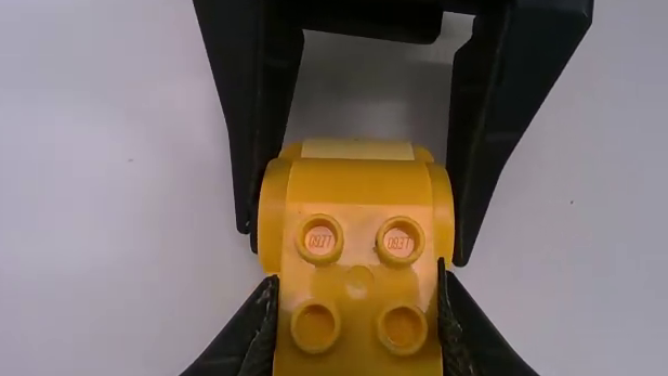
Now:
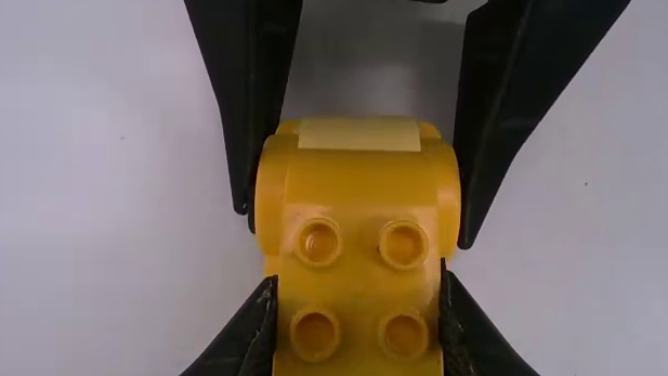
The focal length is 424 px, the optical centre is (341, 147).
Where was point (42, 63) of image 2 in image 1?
[61, 95]
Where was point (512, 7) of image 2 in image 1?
[494, 33]
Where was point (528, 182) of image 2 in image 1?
[520, 208]
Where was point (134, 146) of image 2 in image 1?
[142, 171]
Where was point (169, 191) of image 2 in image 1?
[173, 213]
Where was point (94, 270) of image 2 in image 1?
[93, 291]
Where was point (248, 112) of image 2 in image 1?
[257, 126]
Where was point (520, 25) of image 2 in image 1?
[501, 45]
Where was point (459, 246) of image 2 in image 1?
[455, 263]
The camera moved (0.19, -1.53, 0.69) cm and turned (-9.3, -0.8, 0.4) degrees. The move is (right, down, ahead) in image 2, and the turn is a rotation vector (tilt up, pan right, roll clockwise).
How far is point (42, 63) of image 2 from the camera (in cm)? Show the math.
In image 1: (61, 95)
Lens distortion: small
With the camera's turn undone = (61, 95) rotated by (9.3, 0.8, -0.4) degrees = (60, 26)
Shift in y = 26 − 63 = -37 px
Pixels from centre = 26 − 147 = -121 px
Depth = (focal length × move down − pixels from centre × move ahead) ÷ shift = (424 × (-1.53) − (-121) × 0.69) ÷ (-37) = (-648.72 − (-83.49)) ÷ (-37) = -565.23 ÷ (-37) = 15.3 cm
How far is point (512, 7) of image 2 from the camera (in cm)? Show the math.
In image 1: (494, 33)
Lens distortion: small
With the camera's turn undone = (494, 33) rotated by (9.3, 0.8, -0.4) degrees = (509, -47)
Shift in y = -47 − 7 = -54 px
Pixels from centre = -47 − 147 = -194 px
Depth = (focal length × move down − pixels from centre × move ahead) ÷ shift = (424 × (-1.53) − (-194) × 0.69) ÷ (-54) = (-648.72 − (-133.86)) ÷ (-54) = -514.86 ÷ (-54) = 9.5 cm
